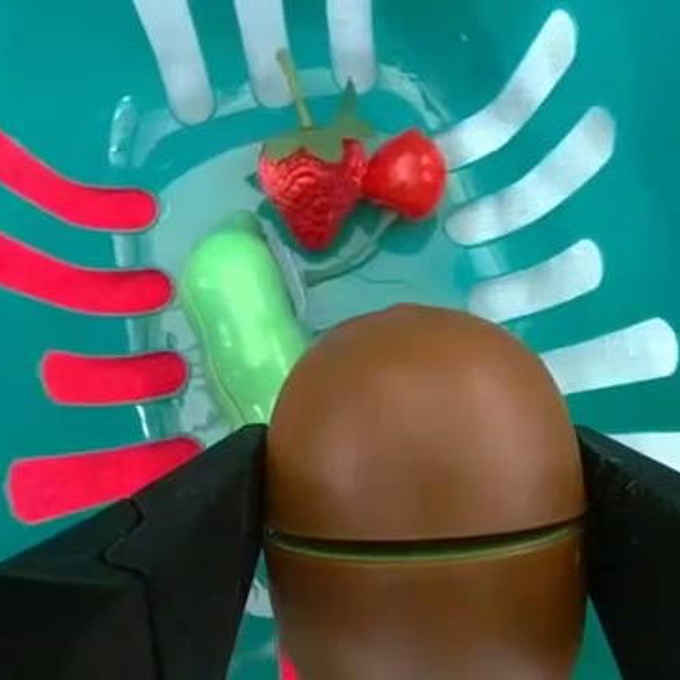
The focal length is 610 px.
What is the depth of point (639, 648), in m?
0.078
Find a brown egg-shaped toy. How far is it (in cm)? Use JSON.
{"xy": [425, 482], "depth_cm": 7.9}
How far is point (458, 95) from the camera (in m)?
0.191
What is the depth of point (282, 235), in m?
0.184
